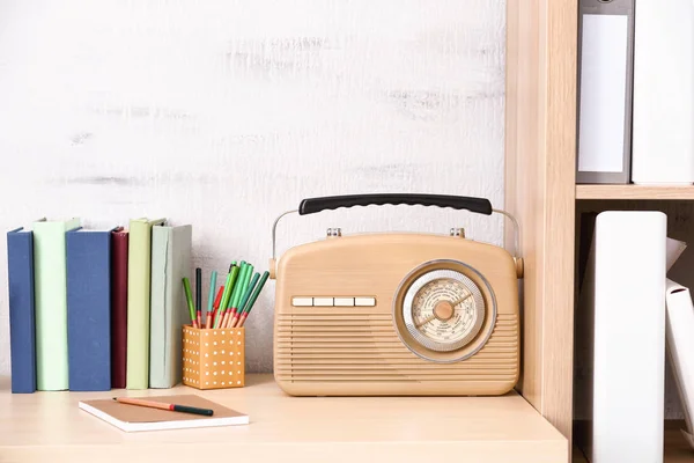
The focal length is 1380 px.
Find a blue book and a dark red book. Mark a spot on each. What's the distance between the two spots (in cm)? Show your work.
Blue book: pixel (21, 310), depth ≈ 166.6 cm
Dark red book: pixel (119, 308), depth ≈ 169.3 cm
Gap across the image ≈ 11.4 cm
Depth gap = 169.3 − 166.6 = 2.7 cm
Straight-line distance = √(gap across the image² + depth gap²) = √(11.4² + 2.7²) = 11.7 cm
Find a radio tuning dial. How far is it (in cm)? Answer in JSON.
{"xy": [443, 310], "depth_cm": 165.1}
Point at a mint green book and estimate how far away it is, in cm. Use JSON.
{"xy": [51, 302], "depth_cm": 168.0}
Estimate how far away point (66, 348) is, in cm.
168.9
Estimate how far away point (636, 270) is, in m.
1.537
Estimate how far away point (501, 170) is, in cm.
184.4
